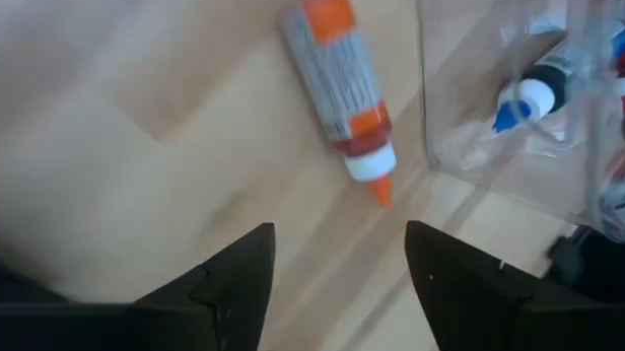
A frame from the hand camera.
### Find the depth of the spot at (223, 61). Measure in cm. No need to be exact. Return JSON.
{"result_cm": 17}

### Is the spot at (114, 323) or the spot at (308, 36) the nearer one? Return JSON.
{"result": "spot at (114, 323)"}

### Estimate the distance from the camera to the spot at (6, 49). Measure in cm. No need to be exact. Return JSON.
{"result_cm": 14}

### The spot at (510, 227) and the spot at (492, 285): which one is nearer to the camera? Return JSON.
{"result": "spot at (492, 285)"}

